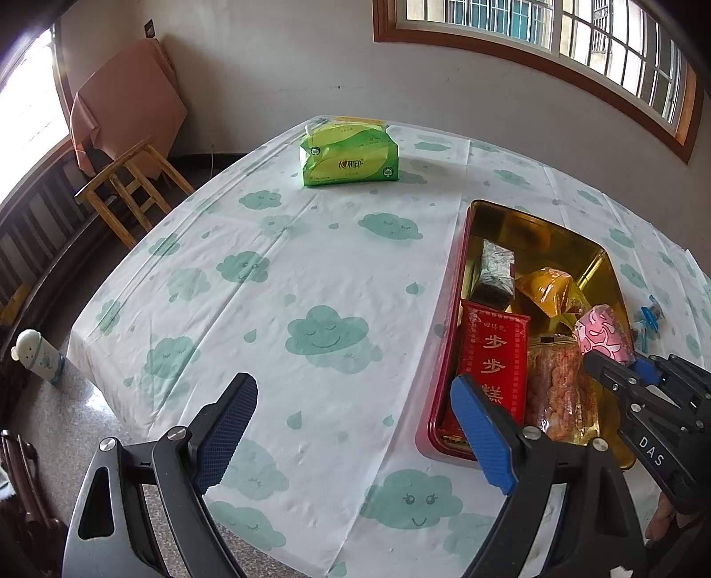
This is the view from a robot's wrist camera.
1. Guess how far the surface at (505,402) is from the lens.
Its depth is about 14.9 cm.
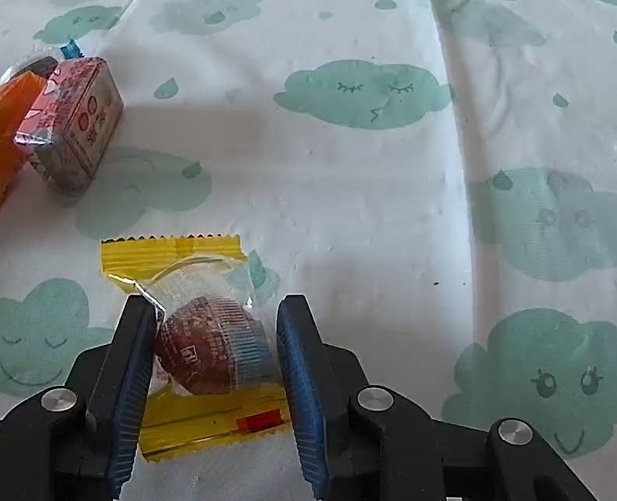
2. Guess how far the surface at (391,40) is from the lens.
Its depth is about 20.5 cm.
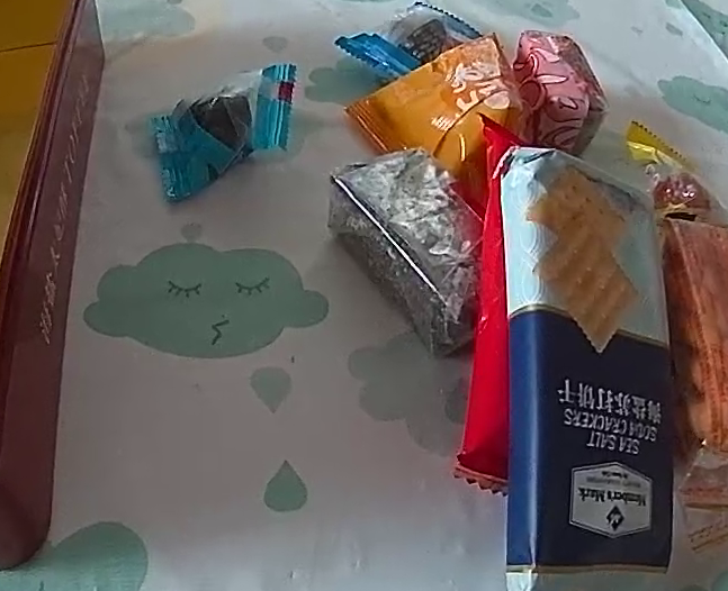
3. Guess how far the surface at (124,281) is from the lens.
Its depth is about 21.2 cm.
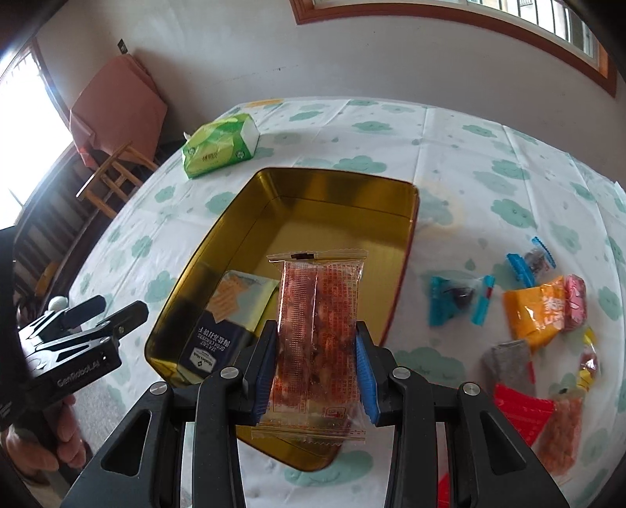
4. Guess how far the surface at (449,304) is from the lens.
Its depth is about 16.6 cm.
